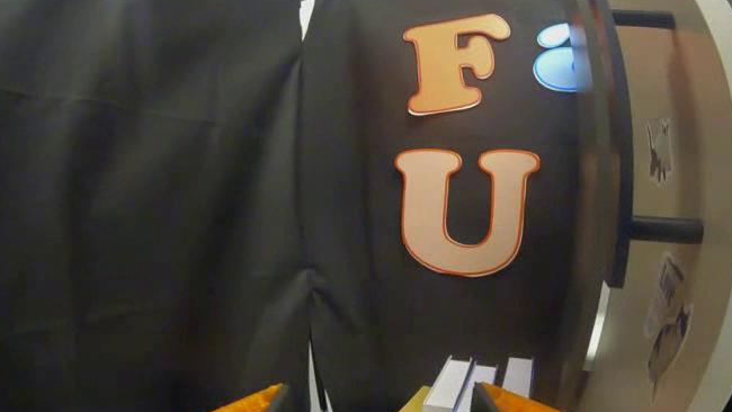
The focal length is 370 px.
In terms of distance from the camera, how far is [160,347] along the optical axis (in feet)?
1.707

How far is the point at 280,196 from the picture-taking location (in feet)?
2.755

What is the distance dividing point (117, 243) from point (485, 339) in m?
0.792

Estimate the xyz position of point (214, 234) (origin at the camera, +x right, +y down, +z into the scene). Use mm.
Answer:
(-298, 61, 663)

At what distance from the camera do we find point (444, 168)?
81.1 cm

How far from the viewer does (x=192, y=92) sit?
2.041 feet

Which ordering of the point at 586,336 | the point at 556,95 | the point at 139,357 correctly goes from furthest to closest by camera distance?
the point at 556,95
the point at 139,357
the point at 586,336

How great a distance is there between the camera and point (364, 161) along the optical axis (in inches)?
36.06

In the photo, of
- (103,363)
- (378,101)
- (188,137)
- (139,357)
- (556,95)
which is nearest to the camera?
(103,363)

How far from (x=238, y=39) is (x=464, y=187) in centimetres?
66.0

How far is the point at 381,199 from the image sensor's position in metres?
0.891

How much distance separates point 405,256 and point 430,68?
0.541m

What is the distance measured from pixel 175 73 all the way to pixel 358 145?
50.2 cm

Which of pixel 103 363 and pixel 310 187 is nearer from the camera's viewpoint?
pixel 103 363

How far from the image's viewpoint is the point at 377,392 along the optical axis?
2.899 ft

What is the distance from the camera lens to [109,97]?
0.464 m

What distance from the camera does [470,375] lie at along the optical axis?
41.4 centimetres

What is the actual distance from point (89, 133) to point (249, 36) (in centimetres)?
49.4

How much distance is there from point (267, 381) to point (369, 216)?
0.528 m

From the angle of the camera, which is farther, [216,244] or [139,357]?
[216,244]

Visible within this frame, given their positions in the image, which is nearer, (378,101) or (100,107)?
(100,107)

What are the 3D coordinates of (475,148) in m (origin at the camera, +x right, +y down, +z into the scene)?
(0.247, -0.152, 0.782)

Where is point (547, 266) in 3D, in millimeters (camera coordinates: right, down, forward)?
(392, 145, 697)
